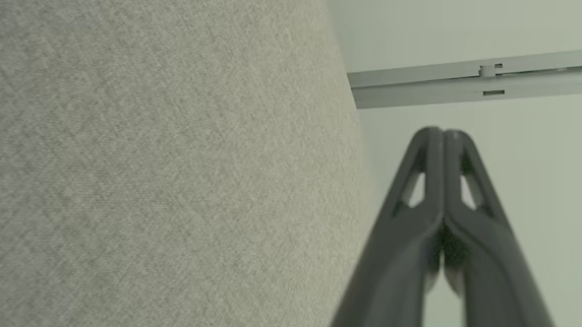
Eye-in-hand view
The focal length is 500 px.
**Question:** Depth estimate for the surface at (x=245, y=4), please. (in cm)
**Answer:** Around 24 centimeters.

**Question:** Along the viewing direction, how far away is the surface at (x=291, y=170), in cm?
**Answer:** Approximately 28 centimeters.

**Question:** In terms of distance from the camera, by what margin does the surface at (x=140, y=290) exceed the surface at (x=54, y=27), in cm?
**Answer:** It's 3 centimeters farther away.

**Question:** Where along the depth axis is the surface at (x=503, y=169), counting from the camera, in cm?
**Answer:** 81 centimeters, roughly.

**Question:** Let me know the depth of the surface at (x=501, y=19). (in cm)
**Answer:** 65 centimeters or so.

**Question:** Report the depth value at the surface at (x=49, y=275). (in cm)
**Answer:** Roughly 16 centimeters from the viewpoint.

